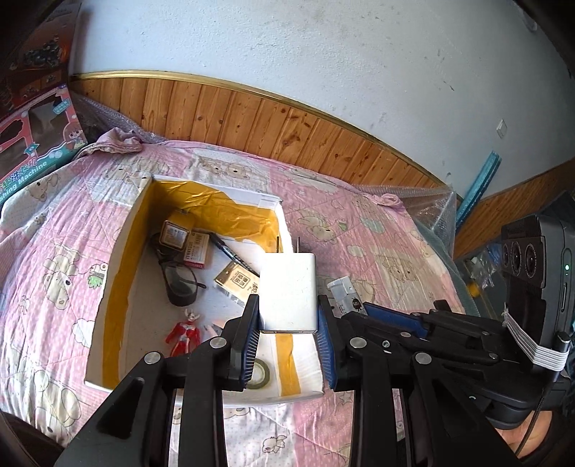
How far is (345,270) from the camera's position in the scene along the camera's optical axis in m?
0.50

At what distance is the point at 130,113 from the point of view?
1.563 ft

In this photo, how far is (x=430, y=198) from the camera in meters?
0.88

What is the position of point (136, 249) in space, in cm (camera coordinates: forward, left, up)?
(27.8, 22.8, -1.0)

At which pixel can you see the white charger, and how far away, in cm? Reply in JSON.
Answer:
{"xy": [288, 289], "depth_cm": 10.9}

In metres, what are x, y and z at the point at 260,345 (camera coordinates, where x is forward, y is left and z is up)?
(0.307, 0.041, -0.154)

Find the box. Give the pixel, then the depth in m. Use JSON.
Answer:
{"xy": [115, 287], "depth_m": 0.199}

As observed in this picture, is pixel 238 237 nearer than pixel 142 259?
No

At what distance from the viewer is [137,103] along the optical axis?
46.0 cm

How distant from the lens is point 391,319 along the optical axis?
145mm

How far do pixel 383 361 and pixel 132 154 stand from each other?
0.70 metres

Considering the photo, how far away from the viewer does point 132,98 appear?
17.36 inches

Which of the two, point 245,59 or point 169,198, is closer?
point 169,198

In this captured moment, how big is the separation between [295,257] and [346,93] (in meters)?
0.68

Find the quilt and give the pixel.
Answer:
(43, 251)

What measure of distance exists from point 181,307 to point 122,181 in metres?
0.36

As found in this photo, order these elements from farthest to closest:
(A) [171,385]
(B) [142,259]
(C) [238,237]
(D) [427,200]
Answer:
(D) [427,200]
(C) [238,237]
(B) [142,259]
(A) [171,385]

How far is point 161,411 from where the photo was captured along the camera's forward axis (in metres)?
0.05

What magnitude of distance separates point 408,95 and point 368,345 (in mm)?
830

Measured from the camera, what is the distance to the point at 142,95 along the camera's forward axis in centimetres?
44.7
